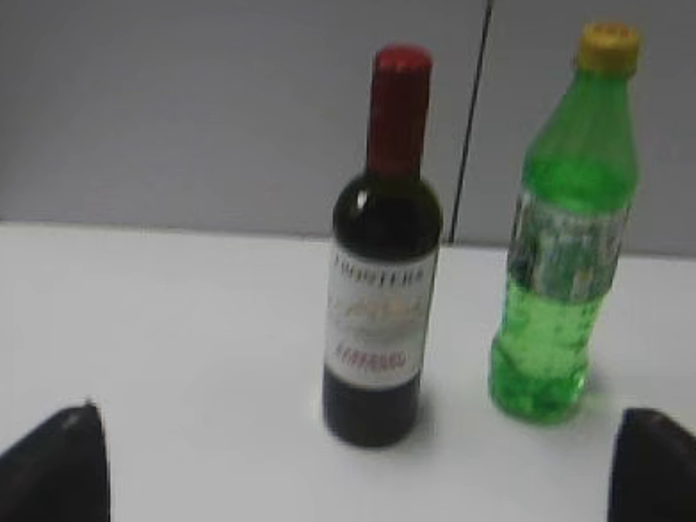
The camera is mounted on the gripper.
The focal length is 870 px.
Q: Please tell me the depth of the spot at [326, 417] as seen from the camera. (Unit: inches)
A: Roughly 22.0 inches
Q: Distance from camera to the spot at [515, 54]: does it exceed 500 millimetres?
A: Yes
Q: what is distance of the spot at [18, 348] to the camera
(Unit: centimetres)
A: Roughly 61.8 centimetres
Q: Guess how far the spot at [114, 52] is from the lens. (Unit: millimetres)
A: Roughly 658 millimetres
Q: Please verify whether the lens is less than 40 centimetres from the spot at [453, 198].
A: No
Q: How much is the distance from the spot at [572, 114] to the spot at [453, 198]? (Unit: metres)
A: Roughly 0.246 metres
